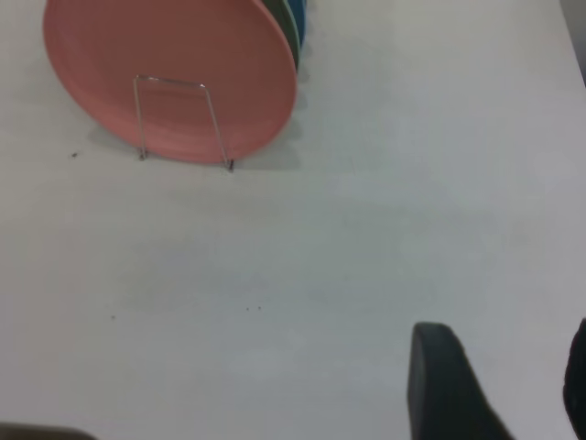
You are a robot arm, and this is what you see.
1. what is distance of point [319, 124] to the camera
0.560 metres
2. Point [513, 392]: less than 0.2 metres from camera?
nope
3. Length of the straight line joining point [444, 161] and point [359, 394]?
0.244 metres
4. distance camera point [444, 161]
0.542 metres
5. distance camera point [397, 100]
0.581 metres
6. What's the distance to point [201, 93] from the camera position?
0.485 metres
7. How much distance separates the camera from point [504, 337]?
0.451 metres
8. Tell me the distance between the camera and point [359, 394].
0.422 metres
